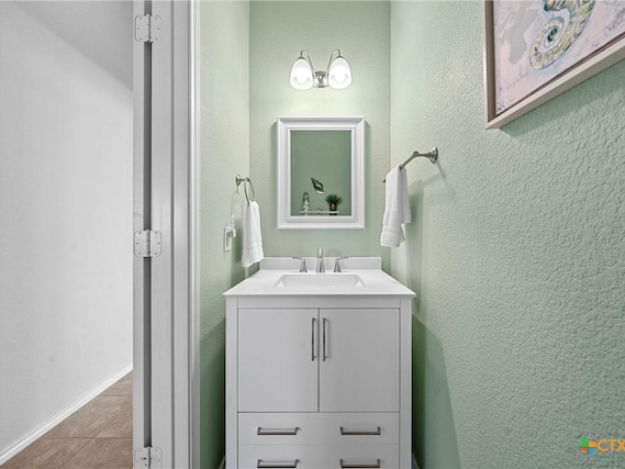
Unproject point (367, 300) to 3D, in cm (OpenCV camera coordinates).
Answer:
(22, 26, 126)

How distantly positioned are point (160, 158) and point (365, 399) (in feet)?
3.90

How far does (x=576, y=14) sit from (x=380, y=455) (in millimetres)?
1449

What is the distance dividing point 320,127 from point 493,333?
1.58m

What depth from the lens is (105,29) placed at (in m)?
2.08

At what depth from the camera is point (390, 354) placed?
125cm

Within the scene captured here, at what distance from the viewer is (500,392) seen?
2.58 ft

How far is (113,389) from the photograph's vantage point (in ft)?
7.25

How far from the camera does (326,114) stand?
6.70 ft

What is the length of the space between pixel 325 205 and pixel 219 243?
0.81 m

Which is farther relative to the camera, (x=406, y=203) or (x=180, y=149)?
(x=406, y=203)

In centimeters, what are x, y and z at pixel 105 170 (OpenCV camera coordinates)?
(-144, -44, 225)

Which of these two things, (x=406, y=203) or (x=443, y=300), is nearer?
(x=443, y=300)

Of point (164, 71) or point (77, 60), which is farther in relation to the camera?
point (77, 60)

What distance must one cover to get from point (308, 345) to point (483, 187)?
839 millimetres

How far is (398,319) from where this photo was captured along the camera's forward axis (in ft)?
4.12

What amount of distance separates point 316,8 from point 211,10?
0.99 meters

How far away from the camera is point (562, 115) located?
574 millimetres

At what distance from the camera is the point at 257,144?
2.04 meters

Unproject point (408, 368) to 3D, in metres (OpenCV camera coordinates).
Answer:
(0.38, 0.53, 1.25)

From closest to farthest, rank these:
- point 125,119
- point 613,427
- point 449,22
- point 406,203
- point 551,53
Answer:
1. point 613,427
2. point 551,53
3. point 449,22
4. point 406,203
5. point 125,119

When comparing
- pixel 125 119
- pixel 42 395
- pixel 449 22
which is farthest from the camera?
pixel 125 119

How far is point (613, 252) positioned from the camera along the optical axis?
0.48 meters
